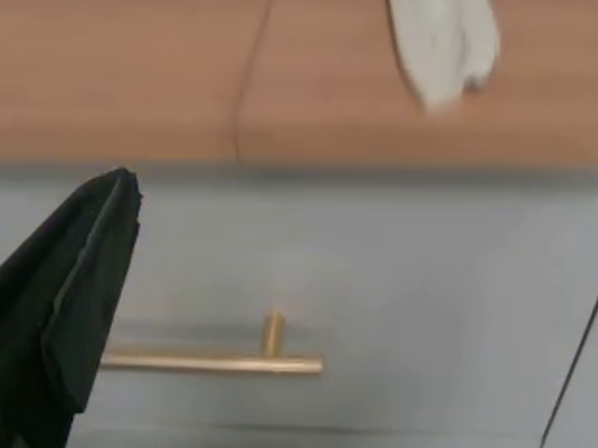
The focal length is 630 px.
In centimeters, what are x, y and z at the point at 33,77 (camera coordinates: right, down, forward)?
(-10.8, -6.0, 25.9)

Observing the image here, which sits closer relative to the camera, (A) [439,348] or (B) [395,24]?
(B) [395,24]

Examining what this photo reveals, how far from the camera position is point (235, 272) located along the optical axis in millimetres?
327

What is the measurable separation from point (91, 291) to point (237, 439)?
0.40 metres

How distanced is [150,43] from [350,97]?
9.1cm

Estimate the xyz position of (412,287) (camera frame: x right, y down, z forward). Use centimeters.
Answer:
(6.0, 3.3, 33.1)

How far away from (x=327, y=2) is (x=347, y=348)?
200mm

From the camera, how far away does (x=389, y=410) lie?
42.8 centimetres

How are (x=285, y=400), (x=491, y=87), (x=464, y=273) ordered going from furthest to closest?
(x=285, y=400)
(x=464, y=273)
(x=491, y=87)

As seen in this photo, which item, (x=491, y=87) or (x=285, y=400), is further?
(x=285, y=400)

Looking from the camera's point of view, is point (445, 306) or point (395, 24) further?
point (445, 306)

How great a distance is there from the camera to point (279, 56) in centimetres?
25.3

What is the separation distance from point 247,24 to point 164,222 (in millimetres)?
100

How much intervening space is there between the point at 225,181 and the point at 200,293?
8.6 centimetres

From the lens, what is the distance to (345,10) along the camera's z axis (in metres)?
0.27

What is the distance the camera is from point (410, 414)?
43.1 cm

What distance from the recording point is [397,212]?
289mm

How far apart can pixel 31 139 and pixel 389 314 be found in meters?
0.20

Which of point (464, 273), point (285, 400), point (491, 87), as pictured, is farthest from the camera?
point (285, 400)

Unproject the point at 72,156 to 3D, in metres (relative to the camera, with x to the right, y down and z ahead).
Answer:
(-0.089, -0.027, 0.252)

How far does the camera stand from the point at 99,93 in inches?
9.84

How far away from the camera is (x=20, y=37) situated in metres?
0.28

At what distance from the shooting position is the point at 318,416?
0.44m
